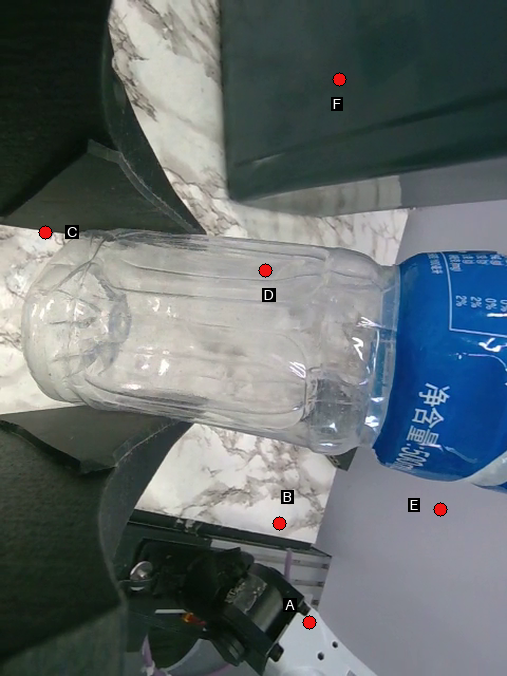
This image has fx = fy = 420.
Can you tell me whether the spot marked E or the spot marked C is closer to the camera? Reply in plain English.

I'd say the spot marked C.

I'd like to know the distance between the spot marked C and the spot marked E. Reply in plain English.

About 0.658 m.

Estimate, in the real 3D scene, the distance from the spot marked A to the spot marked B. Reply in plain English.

About 0.230 m, straight-line.

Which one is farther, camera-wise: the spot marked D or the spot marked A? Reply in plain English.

I think the spot marked A.

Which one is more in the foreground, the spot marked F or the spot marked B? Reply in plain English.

That's the spot marked F.

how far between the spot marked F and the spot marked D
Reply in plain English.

Around 0.352 m, point to point.

